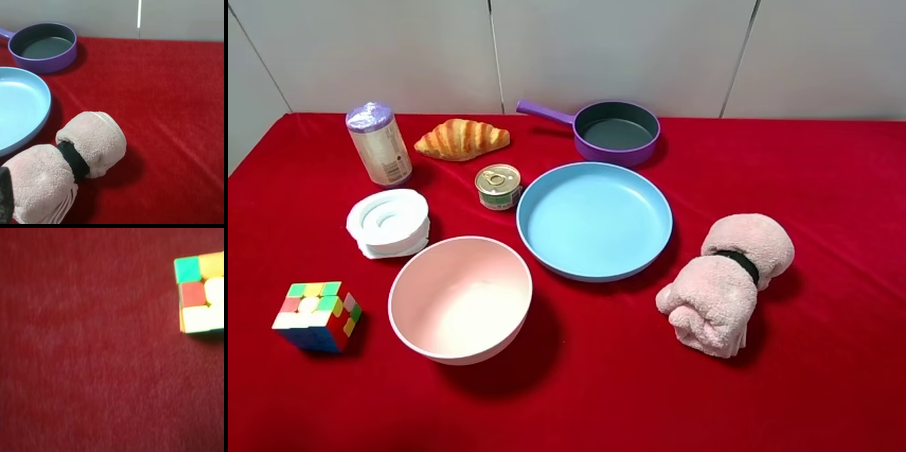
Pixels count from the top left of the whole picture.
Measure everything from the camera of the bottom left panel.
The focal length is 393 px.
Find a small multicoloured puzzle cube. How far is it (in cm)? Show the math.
Pixel: (217, 292)
Opposite edges: (212, 253), (222, 330)
Size in the image = sqrt((222 - 212)^2 + (330 - 253)^2) = 78 px
Physical size: about 5.5 cm
Distance from the camera = focal length * physical size / size in the image = 393 * 5.5 / 78 = 27.7 cm
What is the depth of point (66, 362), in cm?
33.4
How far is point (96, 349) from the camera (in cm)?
33.4
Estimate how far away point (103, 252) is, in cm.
34.4
